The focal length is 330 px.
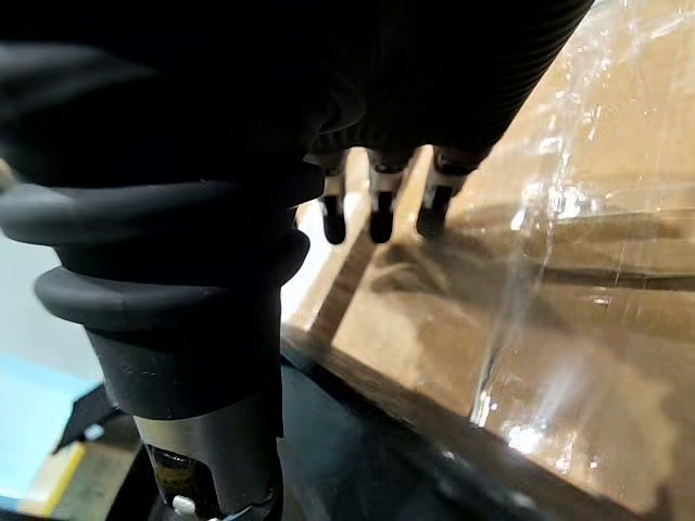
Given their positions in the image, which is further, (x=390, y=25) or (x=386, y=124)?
(x=386, y=124)

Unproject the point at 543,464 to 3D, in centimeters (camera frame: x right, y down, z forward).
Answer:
(6.1, 5.6, 9.8)

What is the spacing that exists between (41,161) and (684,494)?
0.15 metres

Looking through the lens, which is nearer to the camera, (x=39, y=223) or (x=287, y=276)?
(x=39, y=223)

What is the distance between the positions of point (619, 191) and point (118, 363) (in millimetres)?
165

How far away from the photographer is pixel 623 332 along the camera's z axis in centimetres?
10.1

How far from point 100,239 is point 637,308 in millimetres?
138

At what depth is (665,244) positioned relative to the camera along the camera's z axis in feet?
0.33

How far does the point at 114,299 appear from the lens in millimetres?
56

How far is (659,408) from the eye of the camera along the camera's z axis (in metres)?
0.09

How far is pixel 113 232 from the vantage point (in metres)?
0.05

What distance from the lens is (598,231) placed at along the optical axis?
0.12 metres

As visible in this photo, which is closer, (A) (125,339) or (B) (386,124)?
(A) (125,339)

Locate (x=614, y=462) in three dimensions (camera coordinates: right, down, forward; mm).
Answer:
(77, 52, 91)

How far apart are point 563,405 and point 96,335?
0.13m

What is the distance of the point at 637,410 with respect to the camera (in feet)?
0.30

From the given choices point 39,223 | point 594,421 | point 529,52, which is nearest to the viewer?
point 39,223

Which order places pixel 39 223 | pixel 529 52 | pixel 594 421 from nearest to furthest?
1. pixel 39 223
2. pixel 529 52
3. pixel 594 421

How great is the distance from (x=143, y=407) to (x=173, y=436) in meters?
0.01

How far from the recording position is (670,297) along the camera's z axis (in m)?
0.10

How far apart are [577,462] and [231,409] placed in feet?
0.32

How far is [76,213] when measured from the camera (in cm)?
4.8

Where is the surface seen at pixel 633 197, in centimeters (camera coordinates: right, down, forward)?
(10.4, -2.7, 11.6)
